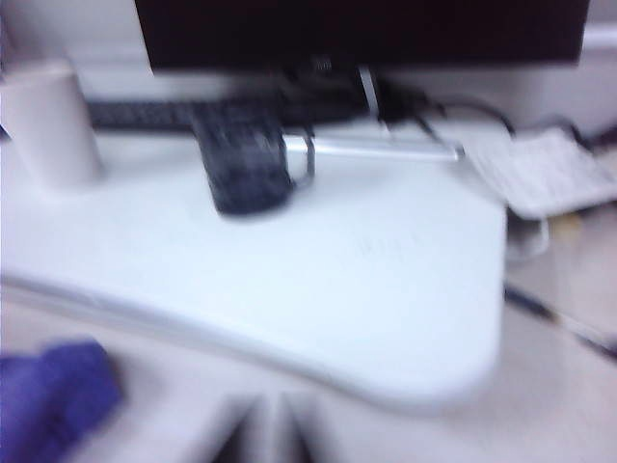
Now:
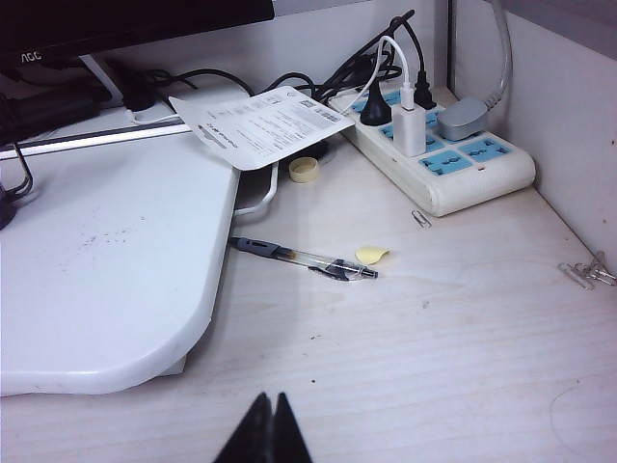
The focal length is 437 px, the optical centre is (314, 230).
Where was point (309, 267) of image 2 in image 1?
[580, 338]
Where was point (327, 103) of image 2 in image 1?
[594, 159]
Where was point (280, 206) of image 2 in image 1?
[534, 262]
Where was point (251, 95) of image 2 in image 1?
[511, 133]
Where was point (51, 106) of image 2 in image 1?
[318, 108]
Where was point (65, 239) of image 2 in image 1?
[342, 237]
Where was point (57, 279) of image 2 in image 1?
[341, 274]
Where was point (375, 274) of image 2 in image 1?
out of view
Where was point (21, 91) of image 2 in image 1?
[291, 89]
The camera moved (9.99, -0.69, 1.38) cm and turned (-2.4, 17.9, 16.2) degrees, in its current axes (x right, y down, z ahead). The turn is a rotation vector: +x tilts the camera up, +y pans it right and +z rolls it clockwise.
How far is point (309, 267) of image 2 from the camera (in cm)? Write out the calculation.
In image 1: (580, 338)
Lens distortion: small
Corrected for the turn = (580, 338) rotated by (2.4, -17.9, -16.2) degrees = (433, 256)
Parallax in x = 433 - 309 = 124 px
Pixels from centre = 433 - 314 = 119 px
Depth = (focal length × move right - pixels from centre × move ahead) / parallax = (437 × 9.99 - 119 × 1.38) / 124 = (4365.63 - 164.22) / 124 = 4201.41 / 124 = 33.9 cm
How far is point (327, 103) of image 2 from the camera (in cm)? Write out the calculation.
In image 1: (594, 159)
Lens distortion: small
Corrected for the turn = (594, 159) rotated by (2.4, -17.9, -16.2) degrees = (404, 101)
Parallax in x = 404 - 327 = 77 px
Pixels from centre = 404 - 314 = 90 px
Depth = (focal length × move right - pixels from centre × move ahead) / parallax = (437 × 9.99 - 90 × 1.38) / 77 = (4365.63 - 124.2) / 77 = 4241.43 / 77 = 55.1 cm
